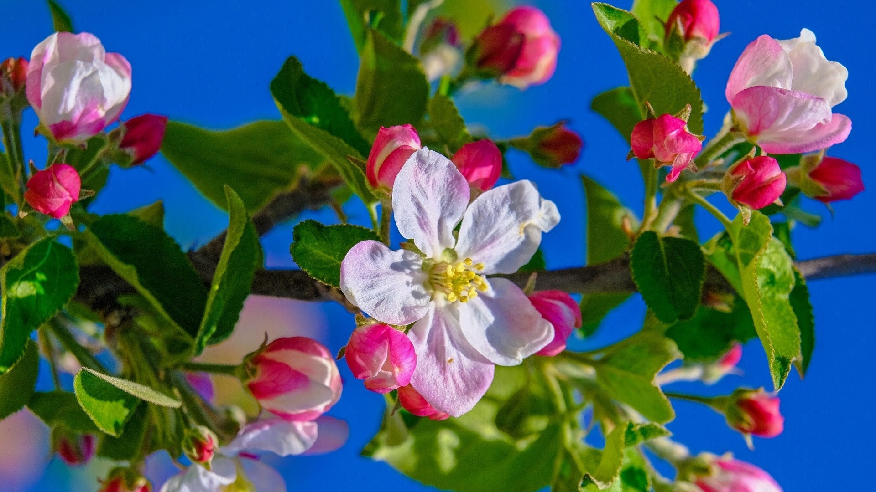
The green leaf near (x=768, y=292) lies at roughly 205 millimetres from the camera.
The straight-line distance between the green leaf near (x=768, y=292) and the opening blossom near (x=454, y=278) is 53 millimetres.
The actual distance between the pink and white bud near (x=788, y=95) and the small green leaflet near (x=668, y=275) is close to 38 millimetres.
Along the camera's viewing axis, the pink and white bud near (x=788, y=95) is 189 millimetres out.
A straight line from the surface at (x=498, y=270) to the surface at (x=481, y=322) would be 10 millimetres long.
